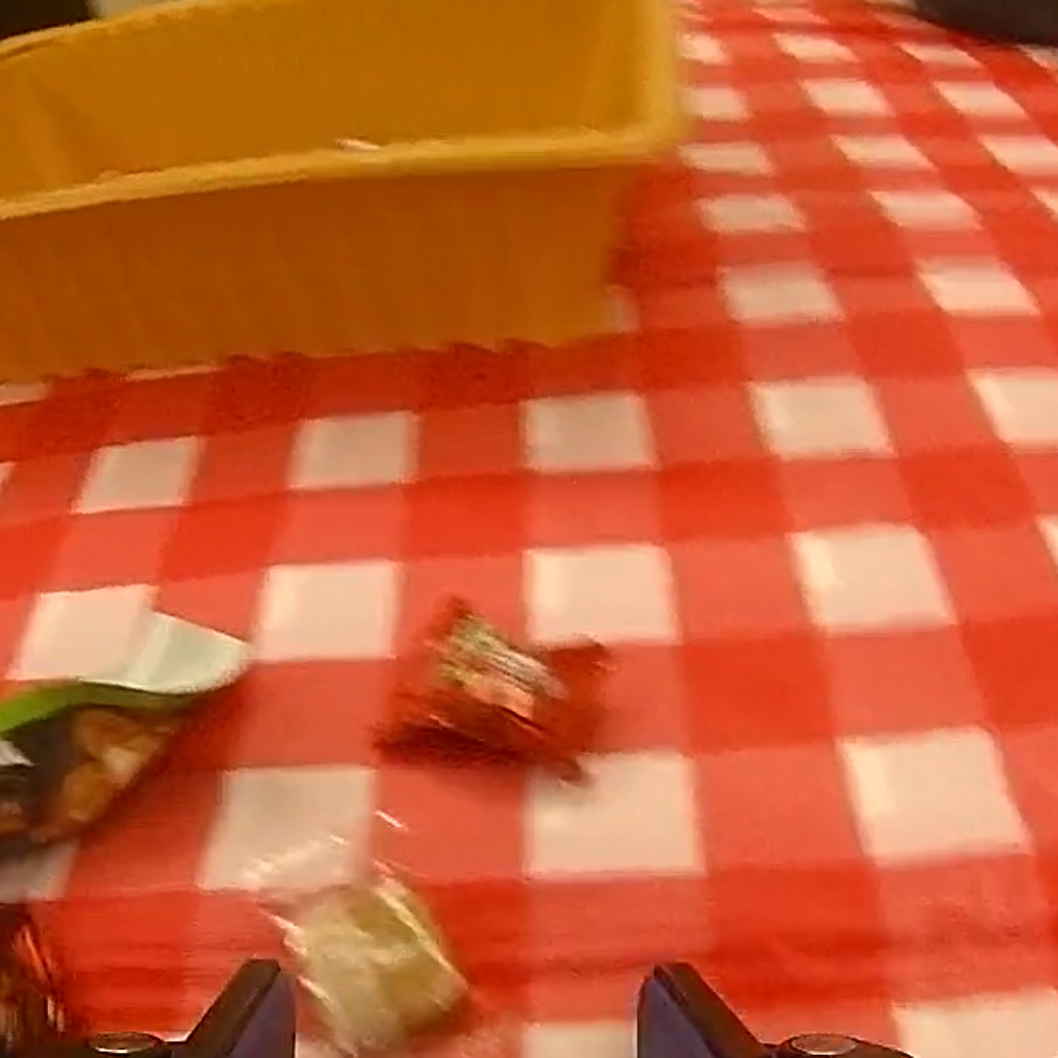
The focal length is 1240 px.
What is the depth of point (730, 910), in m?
0.188
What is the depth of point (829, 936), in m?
0.182
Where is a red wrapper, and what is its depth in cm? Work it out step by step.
Position in the image: (469, 689)
Edge pixels: (407, 669), (596, 729)
Apparent size = √((596 - 407)² + (729 - 669)²) = 198 px
True size ≈ 3.5 cm
Distance from the camera = focal length × true size / apparent size = 1240 × 3.5 / 198 = 21.9 cm
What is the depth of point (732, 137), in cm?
39.2
